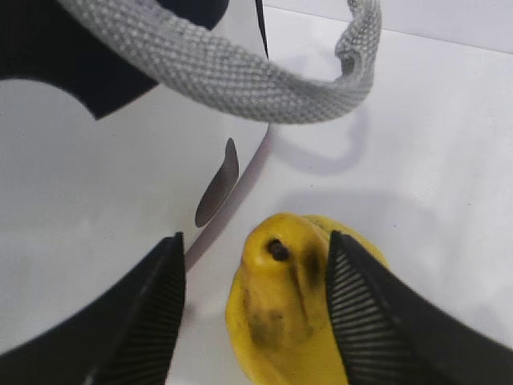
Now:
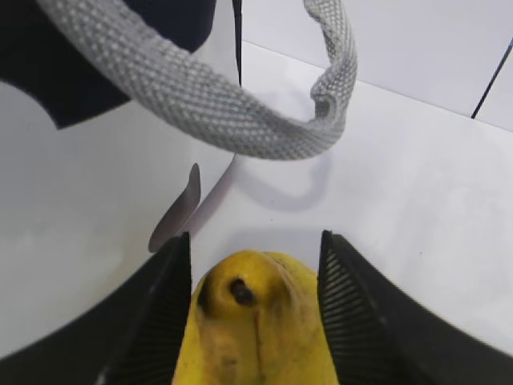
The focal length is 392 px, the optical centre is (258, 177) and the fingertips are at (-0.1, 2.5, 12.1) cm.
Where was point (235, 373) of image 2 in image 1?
[283, 327]
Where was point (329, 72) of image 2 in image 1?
[352, 26]
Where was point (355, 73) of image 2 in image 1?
[379, 23]
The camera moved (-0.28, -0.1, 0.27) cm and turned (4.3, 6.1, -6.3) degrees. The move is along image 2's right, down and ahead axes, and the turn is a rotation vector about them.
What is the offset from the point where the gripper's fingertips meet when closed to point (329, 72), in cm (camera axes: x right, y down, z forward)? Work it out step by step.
In image 1: (352, 26)
Lens distortion: small
With the camera's turn undone = (352, 26) rotated by (-4.3, -6.1, 6.3) degrees = (321, 70)
Disparity in x = 321 - 329 = -8 px, too small to triangulate
Depth by eye: about 13.2 cm
Right of the camera = (x - centre x) * depth / focal length = (329 - 258) * 13.2 / 392 = 2.4 cm
Down from the camera = (y - centre y) * depth / focal length = (72 - 177) * 13.2 / 392 = -3.5 cm
From the fingertips = (right, down, depth) - fingertips = (2.4, -3.5, 13.2) - (-0.1, 2.5, 12.1) = (2.5, -6.0, 1.1) cm
Is that point where the fingertips would close? no
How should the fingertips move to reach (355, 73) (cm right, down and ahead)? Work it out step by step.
In image 1: (379, 23)
Lens distortion: small
With the camera's turn undone = (379, 23) rotated by (-4.3, -6.1, 6.3) degrees = (346, 71)
Disparity in x = 346 - 355 = -9 px, too small to triangulate
Depth by eye: about 13.7 cm
Right of the camera = (x - centre x) * depth / focal length = (355 - 258) * 13.7 / 392 = 3.4 cm
Down from the camera = (y - centre y) * depth / focal length = (73 - 177) * 13.7 / 392 = -3.6 cm
From the fingertips = (right, down, depth) - fingertips = (3.4, -3.6, 13.7) - (-0.1, 2.5, 12.1) = (3.5, -6.1, 1.6) cm
Is that point where the fingertips would close? no
